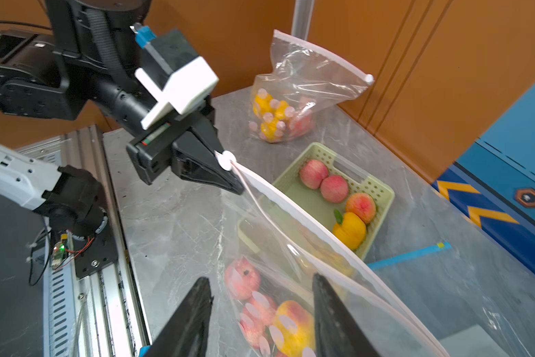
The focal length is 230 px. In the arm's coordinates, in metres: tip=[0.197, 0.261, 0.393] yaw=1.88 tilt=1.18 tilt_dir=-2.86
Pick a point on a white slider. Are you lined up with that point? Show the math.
White slider: pixel (225, 160)
Going straight down, the gripper lands at: (247, 353)
Offset right in the picture ≈ -0.032 m
Offset up in the picture ≈ 0.119 m
Picture right, in the arm's axes = (cos(yaw), sin(yaw)) = (cos(1.88), sin(1.88)) = (-0.304, 0.953)
Picture up, in the arm's axes = (-sin(yaw), cos(yaw)) = (-0.953, -0.304)
Move = offset right × picture right + offset up × picture up = -0.032 × (-0.304, 0.953) + 0.119 × (-0.953, -0.304) = (-0.104, -0.067) m
New position = tip + move = (0.197, 0.261) + (-0.104, -0.067) = (0.093, 0.194) m
Length of the move = √((-0.104)² + (-0.067)²) = 0.124 m
Lined up (within 0.02 m)? 0.124 ≥ 0.02, so no
